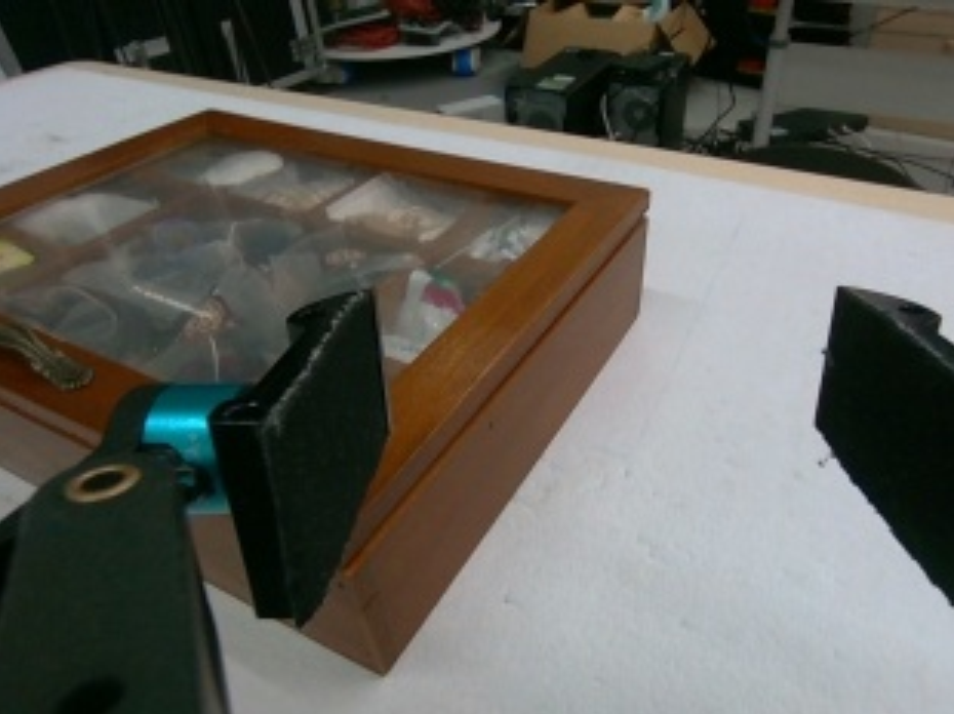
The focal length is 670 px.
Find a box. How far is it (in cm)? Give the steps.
Location: (580, 32)
Opposite edges: (527, 34), (705, 30)
Size in the image = √((705 − 527)² + (34 − 30)²) = 178 px
Actual size ≈ 65.7 cm
Distance = focal length × actual size ÷ size in the image = 670 × 65.7 ÷ 178 = 247.3 cm
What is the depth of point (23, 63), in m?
1.719
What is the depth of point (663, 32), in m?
2.283
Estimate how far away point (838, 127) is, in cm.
223.7
